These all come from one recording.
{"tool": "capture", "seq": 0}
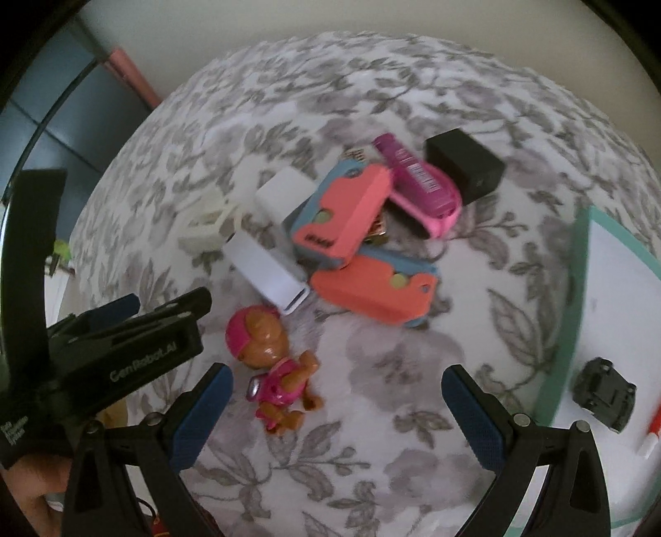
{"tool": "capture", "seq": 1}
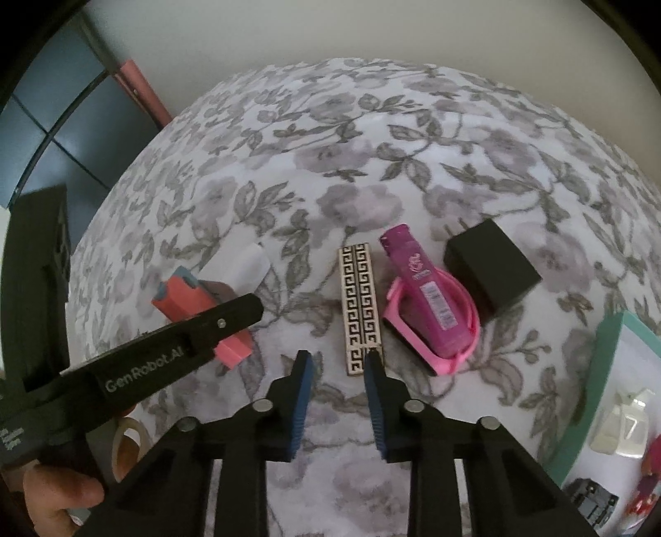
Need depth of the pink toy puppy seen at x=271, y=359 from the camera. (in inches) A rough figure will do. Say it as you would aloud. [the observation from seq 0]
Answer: five inches
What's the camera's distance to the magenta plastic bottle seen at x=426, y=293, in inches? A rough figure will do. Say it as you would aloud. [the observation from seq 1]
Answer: five inches
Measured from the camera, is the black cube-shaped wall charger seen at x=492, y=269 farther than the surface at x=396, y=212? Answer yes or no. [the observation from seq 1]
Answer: no
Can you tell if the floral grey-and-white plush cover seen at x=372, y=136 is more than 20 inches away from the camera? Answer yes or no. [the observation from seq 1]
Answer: no
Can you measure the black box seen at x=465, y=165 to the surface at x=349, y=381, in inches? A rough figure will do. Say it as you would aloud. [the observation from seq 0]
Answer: six inches
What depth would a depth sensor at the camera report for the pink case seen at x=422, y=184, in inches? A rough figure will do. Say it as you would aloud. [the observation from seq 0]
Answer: six inches
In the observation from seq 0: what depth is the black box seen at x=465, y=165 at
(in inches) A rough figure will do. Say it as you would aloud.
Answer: six inches
